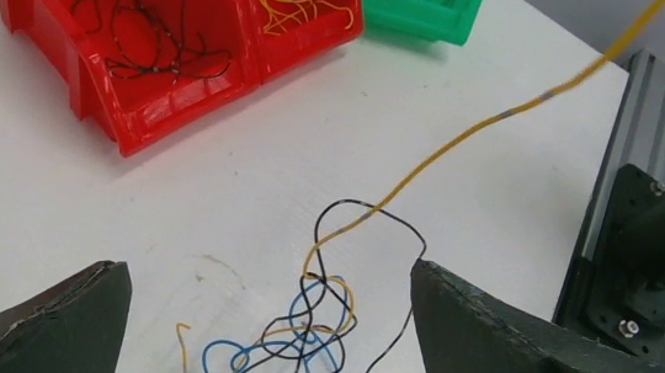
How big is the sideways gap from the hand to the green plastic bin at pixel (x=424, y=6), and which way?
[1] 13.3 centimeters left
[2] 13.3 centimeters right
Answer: 2
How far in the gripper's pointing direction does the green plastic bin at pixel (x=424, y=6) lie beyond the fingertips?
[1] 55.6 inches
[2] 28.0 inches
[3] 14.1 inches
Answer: 3
